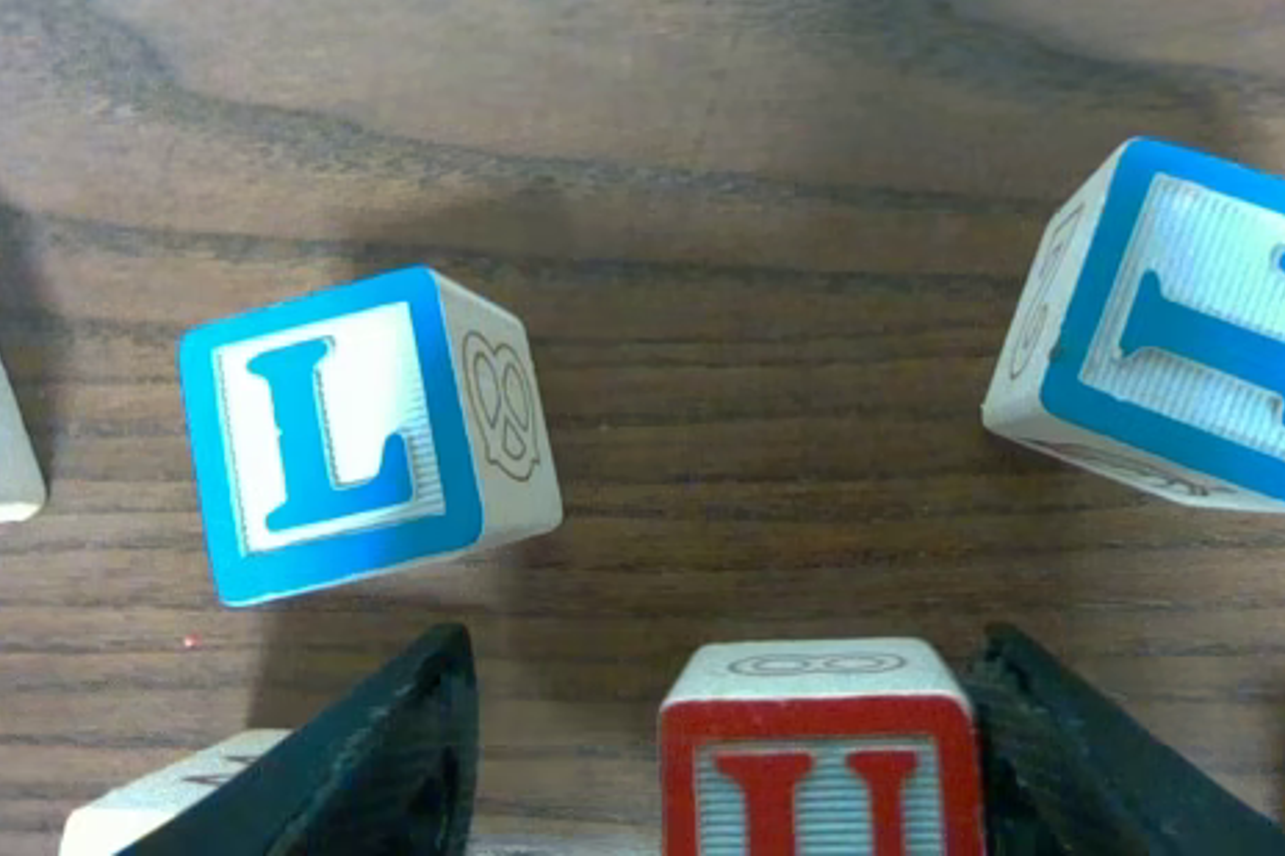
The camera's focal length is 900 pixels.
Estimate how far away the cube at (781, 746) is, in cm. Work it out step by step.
Actual span ≈ 2.9 cm
Edges: (660, 746), (976, 746)
Apparent span = 976 − 660 = 316 px
Depth = focal length × actual span ÷ apparent span = 900 × 2.9 ÷ 316 = 8.3 cm
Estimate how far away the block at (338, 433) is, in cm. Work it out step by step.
Actual span ≈ 3.8 cm
Edges: (199, 467), (536, 387)
Apparent span = √((536 − 199)² + (467 − 387)²) = 346 px
Depth = focal length × actual span ÷ apparent span = 900 × 3.8 ÷ 346 = 9.9 cm
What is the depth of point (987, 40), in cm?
12.3
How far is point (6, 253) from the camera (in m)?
0.134
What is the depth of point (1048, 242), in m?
0.112
